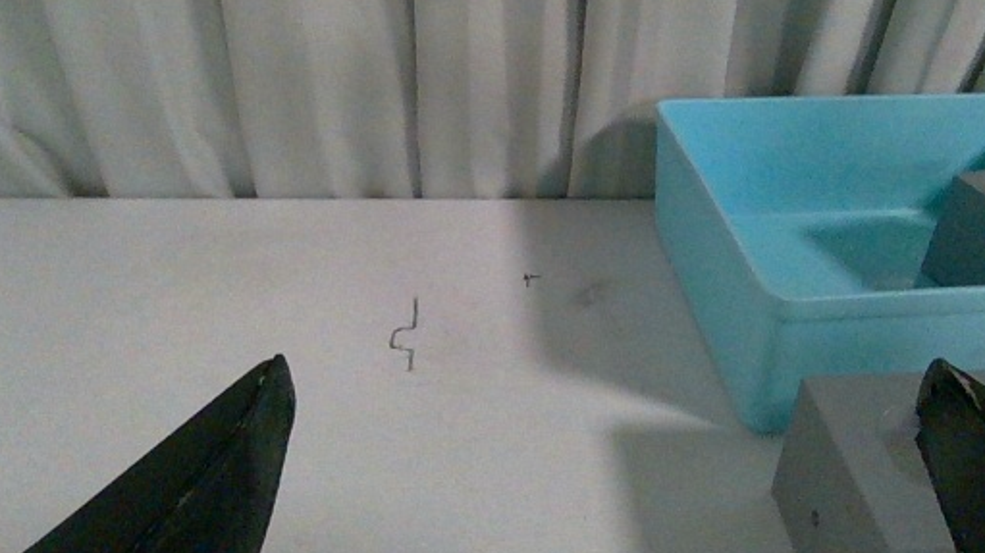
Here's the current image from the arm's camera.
The gray cube at (852, 484) sits on which side of the fingers, left or right? Tell me briefly. Hmm, right.
Gripper frame: the gray cube at (852, 484)'s up/down offset from the tool axis? Give it in millimetres. No need to be exact. Tell me briefly. That's 179 mm down, gripper frame.
How far should I advance the hand so its fingertips are level with the gray cube at (852, 484)? Give it in millimetres. No need to be exact. Tell me briefly. 131 mm or so.
